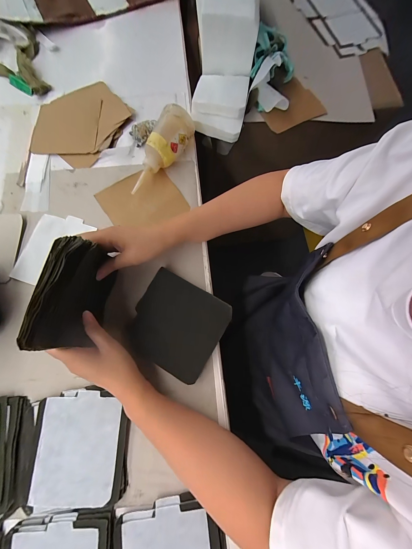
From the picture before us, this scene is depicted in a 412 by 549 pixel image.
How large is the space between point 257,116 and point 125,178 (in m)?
0.330

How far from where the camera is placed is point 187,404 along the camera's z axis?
31.6cm

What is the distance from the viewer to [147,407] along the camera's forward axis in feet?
0.911

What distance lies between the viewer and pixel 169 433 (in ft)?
0.894

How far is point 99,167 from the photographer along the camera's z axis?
1.420 ft

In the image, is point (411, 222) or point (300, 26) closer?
point (411, 222)

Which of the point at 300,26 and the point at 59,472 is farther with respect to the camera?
the point at 300,26

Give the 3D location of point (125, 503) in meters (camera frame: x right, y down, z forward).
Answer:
(-0.107, 0.303, 0.294)

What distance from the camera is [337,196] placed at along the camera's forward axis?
11.04 inches

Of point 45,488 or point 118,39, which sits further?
point 118,39

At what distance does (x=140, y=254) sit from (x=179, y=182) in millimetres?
180

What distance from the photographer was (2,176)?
424 mm

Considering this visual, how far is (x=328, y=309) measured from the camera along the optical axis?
272mm

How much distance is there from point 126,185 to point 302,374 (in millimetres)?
411

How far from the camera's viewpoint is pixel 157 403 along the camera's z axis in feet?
0.948

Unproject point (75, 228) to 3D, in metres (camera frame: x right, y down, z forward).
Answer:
(-0.237, -0.084, 0.403)

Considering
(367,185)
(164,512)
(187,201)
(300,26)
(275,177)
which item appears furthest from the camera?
(300,26)

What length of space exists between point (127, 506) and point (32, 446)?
15.6 cm

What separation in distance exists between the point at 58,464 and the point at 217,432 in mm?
221

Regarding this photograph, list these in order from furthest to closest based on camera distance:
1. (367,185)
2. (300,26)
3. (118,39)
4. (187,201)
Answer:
(300,26)
(118,39)
(187,201)
(367,185)

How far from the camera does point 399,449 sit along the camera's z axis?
0.166 metres

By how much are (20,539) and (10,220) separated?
18.29 inches

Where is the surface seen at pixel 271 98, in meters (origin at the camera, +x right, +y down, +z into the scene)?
(0.136, -0.366, 0.464)
